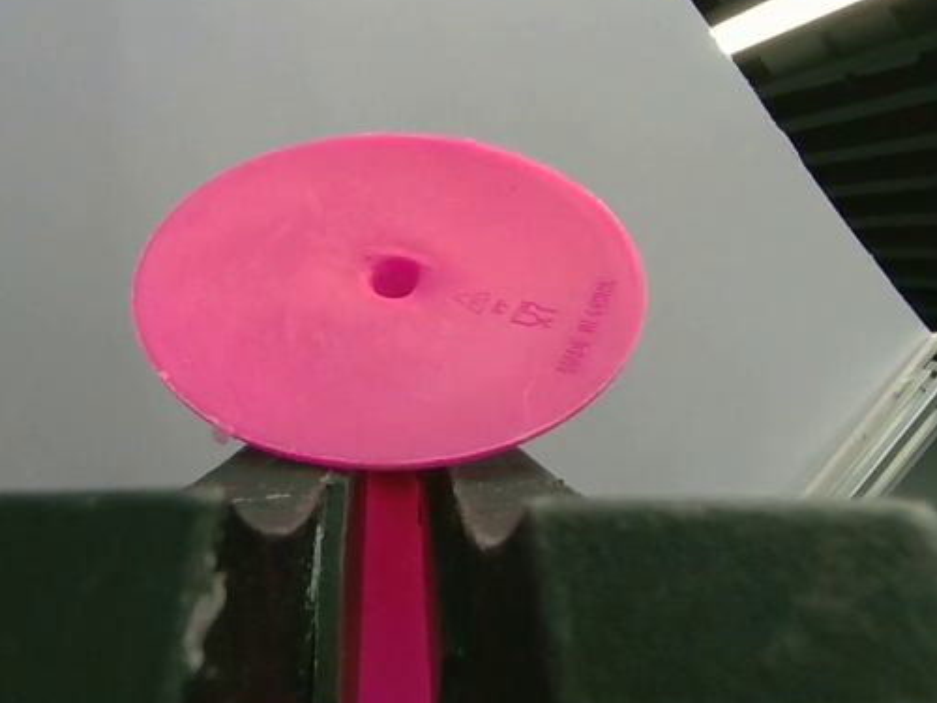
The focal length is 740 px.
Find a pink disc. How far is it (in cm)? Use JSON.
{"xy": [371, 300], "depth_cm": 10.6}
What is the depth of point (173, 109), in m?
0.502
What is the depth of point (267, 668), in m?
0.044
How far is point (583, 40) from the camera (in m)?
0.564
